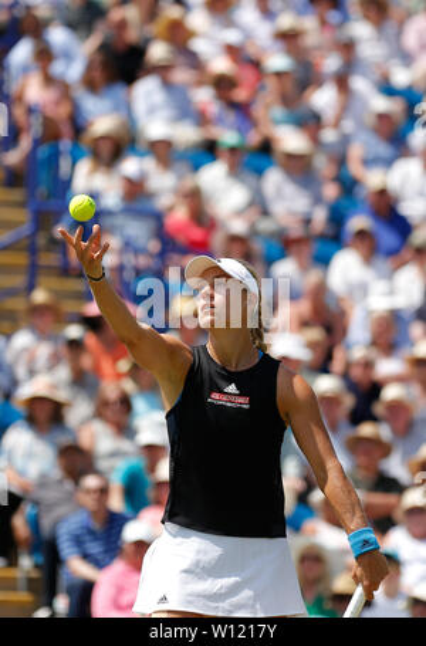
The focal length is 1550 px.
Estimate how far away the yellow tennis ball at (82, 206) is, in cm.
545.3
